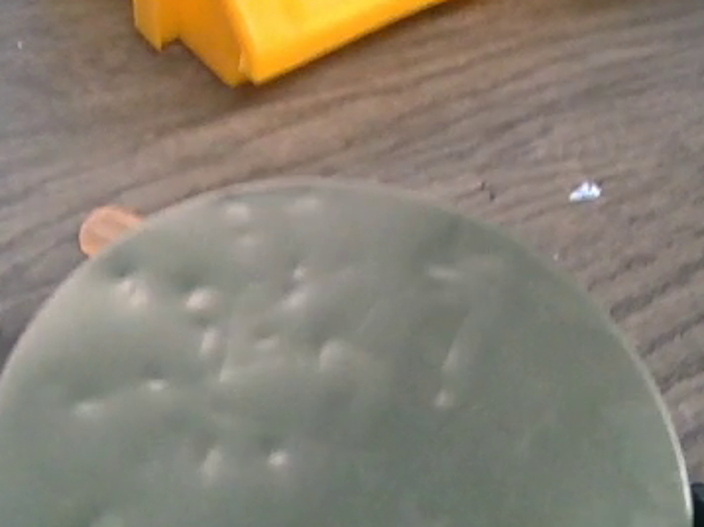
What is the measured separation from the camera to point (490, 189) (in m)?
0.221

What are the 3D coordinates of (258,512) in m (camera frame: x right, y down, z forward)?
(-0.010, 0.026, 0.080)

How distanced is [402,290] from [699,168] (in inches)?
6.78

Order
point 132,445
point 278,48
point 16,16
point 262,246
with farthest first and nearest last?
point 16,16
point 278,48
point 262,246
point 132,445

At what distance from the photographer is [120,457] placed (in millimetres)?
83

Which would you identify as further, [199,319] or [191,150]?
[191,150]

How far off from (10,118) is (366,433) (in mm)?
174

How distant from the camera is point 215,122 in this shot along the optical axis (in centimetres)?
22.5

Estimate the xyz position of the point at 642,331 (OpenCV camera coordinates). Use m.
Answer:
(0.072, 0.017, 0.195)

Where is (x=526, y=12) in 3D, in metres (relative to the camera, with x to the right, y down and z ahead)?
(0.063, -0.092, 0.285)

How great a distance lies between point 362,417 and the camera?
8.9cm

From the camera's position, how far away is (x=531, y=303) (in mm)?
103

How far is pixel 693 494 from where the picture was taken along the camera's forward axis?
0.092 metres

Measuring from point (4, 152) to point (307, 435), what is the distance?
0.522 feet

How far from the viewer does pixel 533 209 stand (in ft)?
0.717

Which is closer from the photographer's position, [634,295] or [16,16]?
[634,295]

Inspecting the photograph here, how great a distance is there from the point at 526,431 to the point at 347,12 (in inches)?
6.09

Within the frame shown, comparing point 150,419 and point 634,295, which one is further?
point 634,295

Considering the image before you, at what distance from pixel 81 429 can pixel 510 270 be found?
0.193 ft

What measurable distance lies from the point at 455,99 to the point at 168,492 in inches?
7.47

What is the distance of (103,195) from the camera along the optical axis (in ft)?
0.662

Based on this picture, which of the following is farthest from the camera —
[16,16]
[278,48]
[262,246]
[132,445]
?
[16,16]

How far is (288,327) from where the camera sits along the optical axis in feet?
0.315
